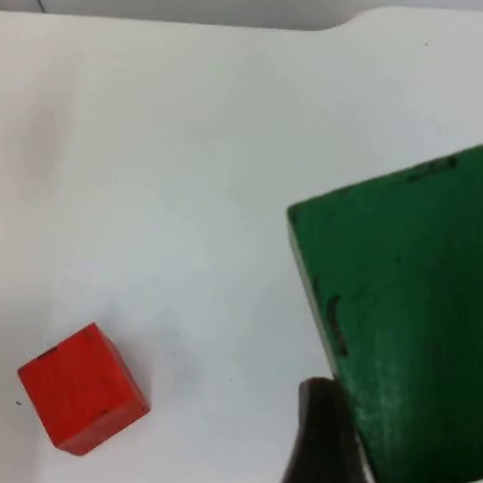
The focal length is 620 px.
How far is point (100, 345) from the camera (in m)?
0.353
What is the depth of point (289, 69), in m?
0.484
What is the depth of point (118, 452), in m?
0.378
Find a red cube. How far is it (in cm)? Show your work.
Position in the image: (83, 393)
Edges: (54, 347), (109, 436)
Size in the image = √((109 − 54)² + (436 − 347)²) = 105 px
Actual size ≈ 6.3 cm
Depth = focal length × actual size / size in the image = 620 × 6.3 / 105 = 37.2 cm
